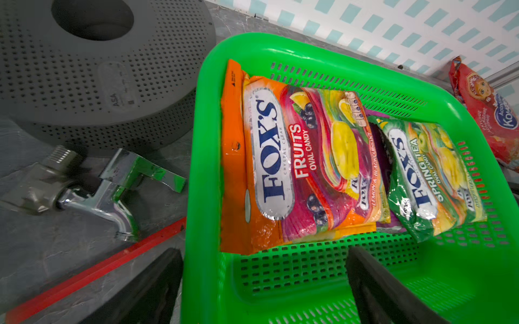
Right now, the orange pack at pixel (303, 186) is 7.0 centimeters from the gripper tips.
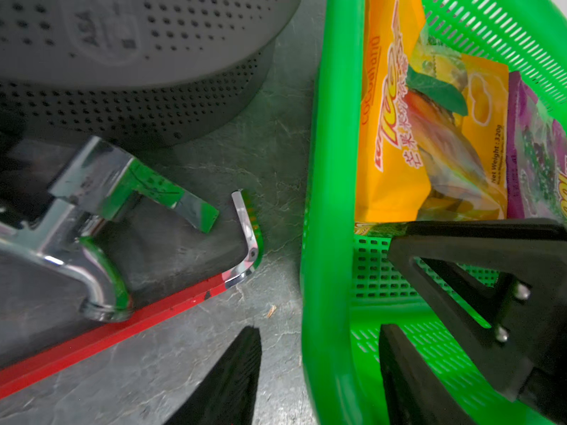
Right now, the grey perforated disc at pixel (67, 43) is 12.6 centimeters from the gripper tips.
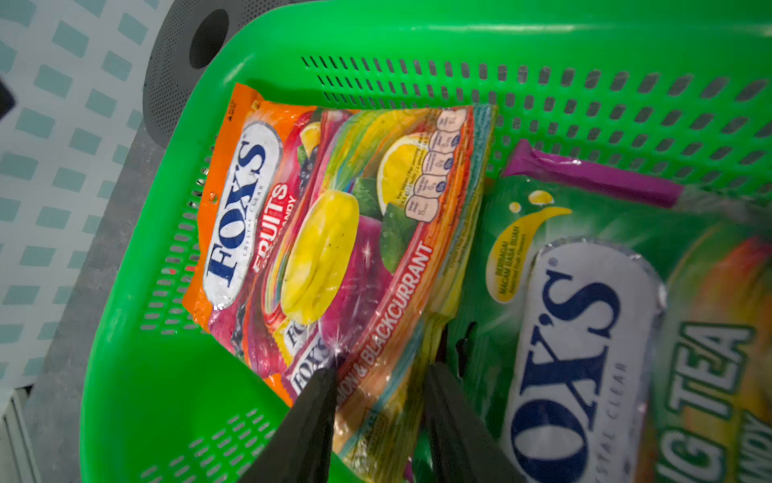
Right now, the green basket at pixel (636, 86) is 12.6 centimeters from the gripper tips.
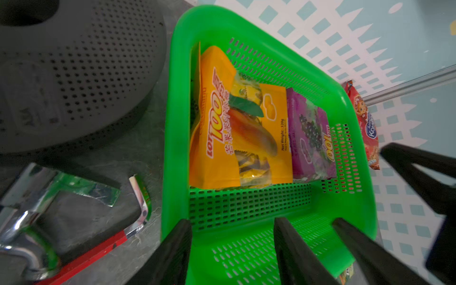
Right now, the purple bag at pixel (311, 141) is 23.5 centimeters from the gripper tips.
